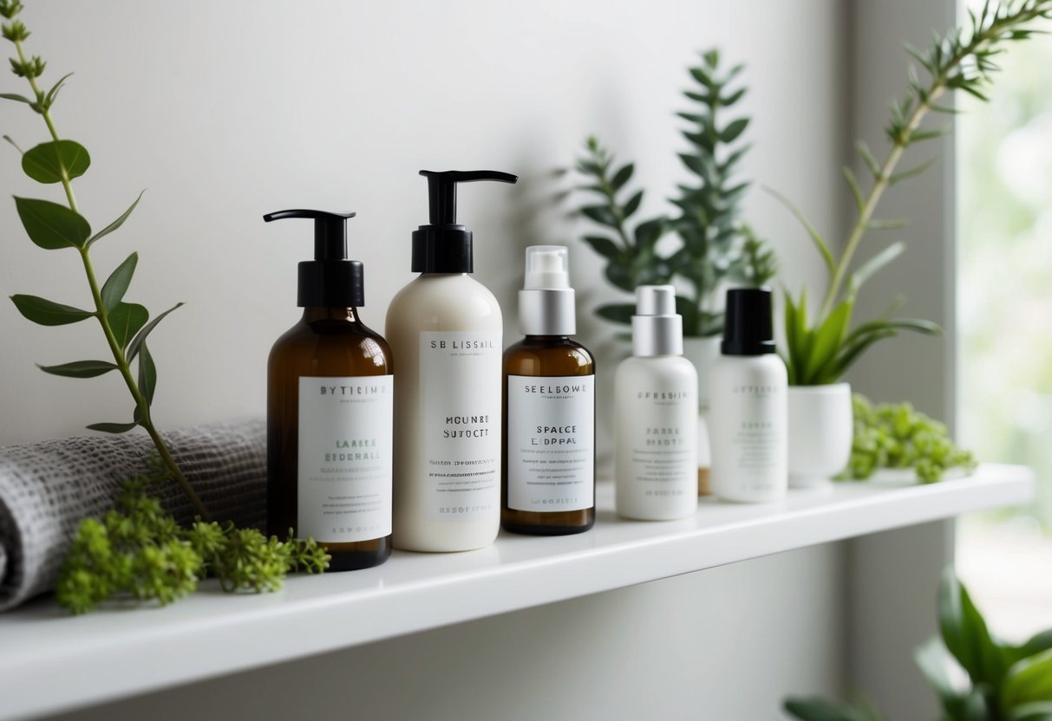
> Ignore everything else; how wide is the amber glass bottle seen at [330, 412]?
[a] 6 cm
[b] 3 cm
a
> Next, the distance between the cream colored bottle seen at [447, 385] and the amber glass bottle seen at [330, 412].
[a] 10 cm
[b] 7 cm
[c] 16 cm
[d] 24 cm
b
> Can you tell whether the cream colored bottle seen at [447, 385] is broader than 3 cm?
[a] Yes
[b] No
a
> Length of the white plant pot seen at [702, 365]?
[a] 10 cm
[b] 22 cm
[c] 98 cm
[d] 46 cm
a
> Now determine: the white plant pot seen at [702, 365] or the amber glass bottle seen at [330, 412], which is farther from the camera?
[a] the white plant pot
[b] the amber glass bottle
a
> What's the physical length of the small green foliage sprig seen at [695, 204]?
[a] 31 cm
[b] 19 cm
b
